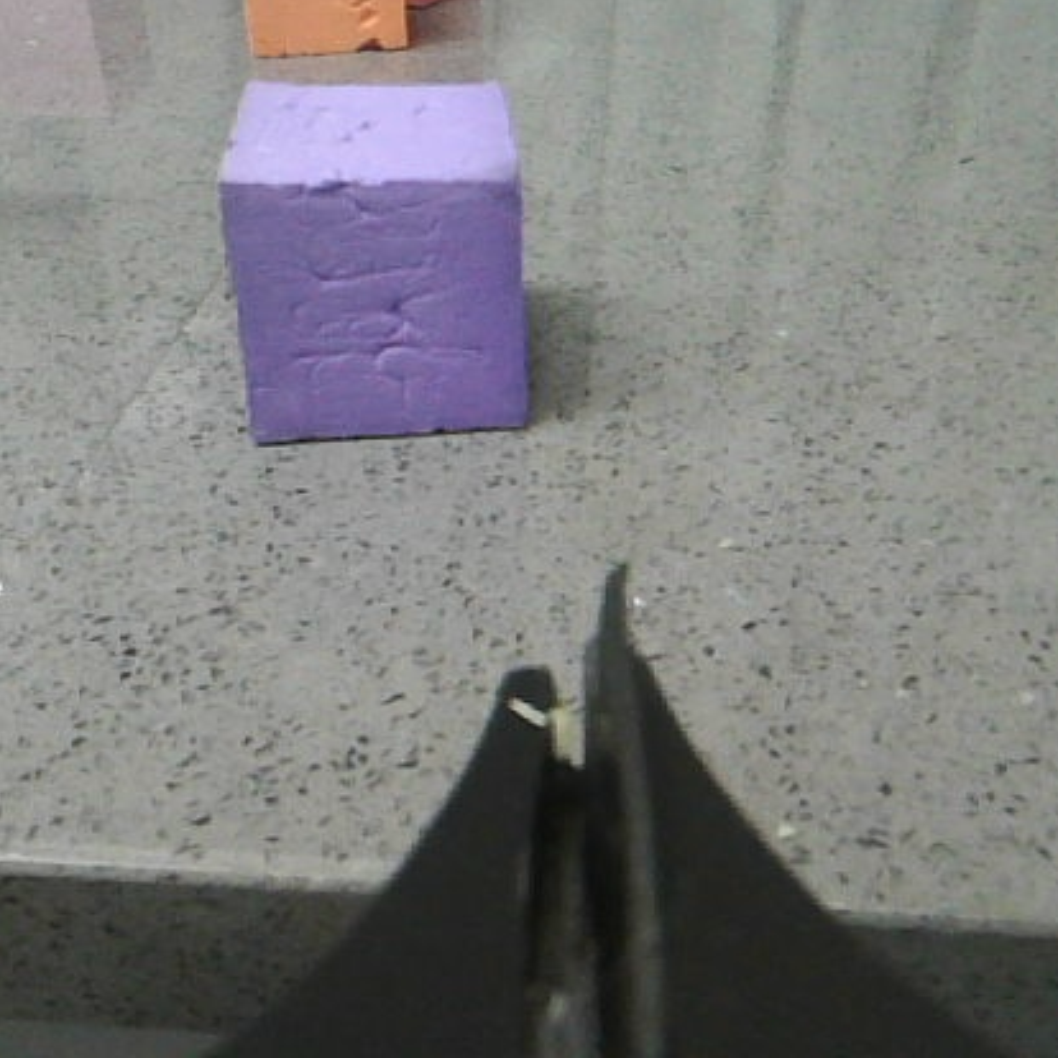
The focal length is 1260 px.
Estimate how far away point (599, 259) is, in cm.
34.9
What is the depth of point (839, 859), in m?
0.179
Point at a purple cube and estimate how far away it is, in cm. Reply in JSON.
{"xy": [369, 200], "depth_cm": 24.4}
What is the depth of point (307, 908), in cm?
18.0
